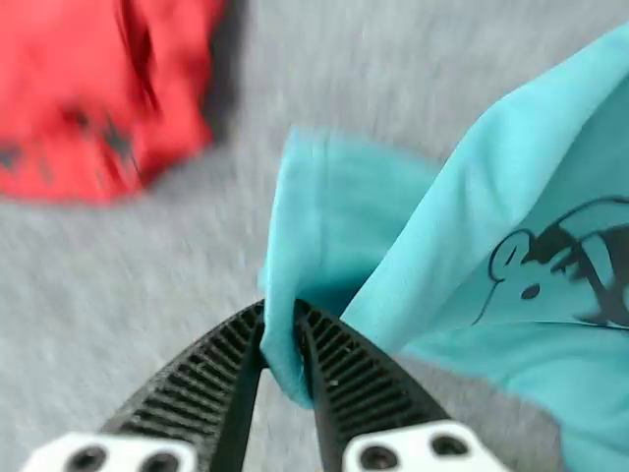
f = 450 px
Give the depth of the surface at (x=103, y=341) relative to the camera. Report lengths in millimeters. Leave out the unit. 278
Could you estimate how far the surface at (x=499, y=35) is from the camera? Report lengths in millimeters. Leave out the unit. 252
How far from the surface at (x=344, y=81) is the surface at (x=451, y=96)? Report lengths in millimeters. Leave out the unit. 62
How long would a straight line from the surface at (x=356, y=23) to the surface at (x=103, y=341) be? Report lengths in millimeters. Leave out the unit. 245
